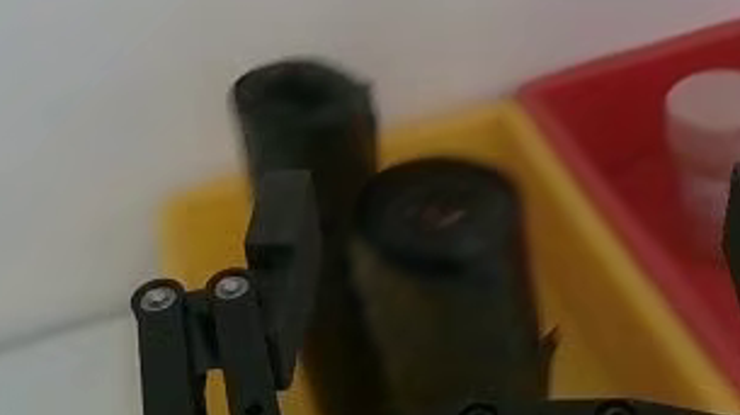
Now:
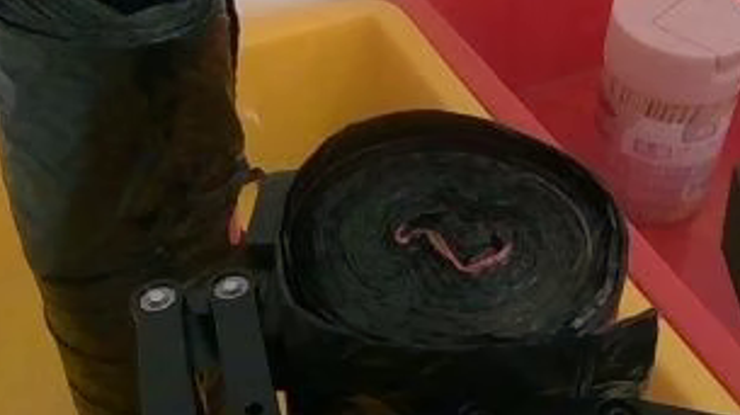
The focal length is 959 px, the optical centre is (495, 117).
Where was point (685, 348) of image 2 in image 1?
[676, 322]
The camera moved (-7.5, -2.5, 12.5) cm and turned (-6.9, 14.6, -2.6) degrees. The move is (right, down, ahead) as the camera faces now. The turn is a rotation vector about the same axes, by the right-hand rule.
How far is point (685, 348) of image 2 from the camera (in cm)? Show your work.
In image 1: (676, 322)
Lens distortion: small
With the camera's turn undone = (676, 322) rotated by (6.9, -14.6, 2.6) degrees = (422, 203)
Shift in x = 422 − 685 = -263 px
Pixels from centre = 422 − 495 = -73 px
Depth = (focal length × move right − pixels from centre × move ahead) / shift = (959 × (-7.5) − (-73) × 12.5) / (-263) = (-7192.5 − (-912.5)) / (-263) = -6280 / (-263) = 23.9 cm
